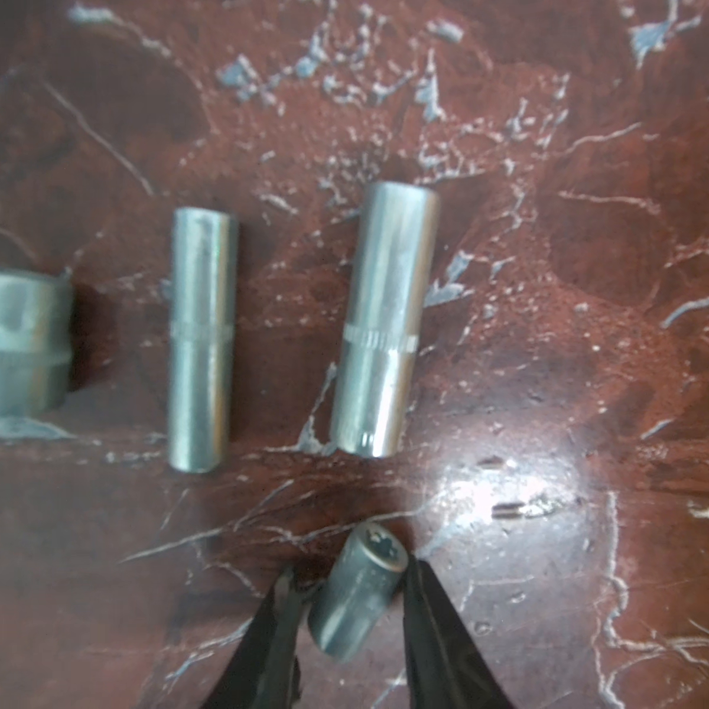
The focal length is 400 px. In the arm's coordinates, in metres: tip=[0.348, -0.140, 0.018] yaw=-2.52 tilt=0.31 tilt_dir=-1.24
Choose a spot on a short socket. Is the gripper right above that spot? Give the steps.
Short socket: at (359, 589)
Going straight down, the gripper lands at: (354, 578)
Gap right in the image ≈ 0.001 m
Gap up in the image ≈ 0.004 m
Image right, in the arm's axes = (cos(yaw), sin(yaw)) = (cos(-2.52), sin(-2.52)) = (-0.813, -0.582)
Image up, in the arm's axes = (-sin(yaw), cos(yaw)) = (0.582, -0.813)
Move = gap right * image right + gap up * image up = 0.001 * (-0.813, -0.582) + 0.004 * (0.582, -0.813) = (0.002, -0.004) m
Goal = tip + move = (0.348, -0.140) + (0.002, -0.004) = (0.350, -0.144) m
Length of the move = sqrt(0.002^2 + (-0.004)^2) = 0.004 m
Lined up (within 0.02 m)? 0.004 < 0.02, so yes
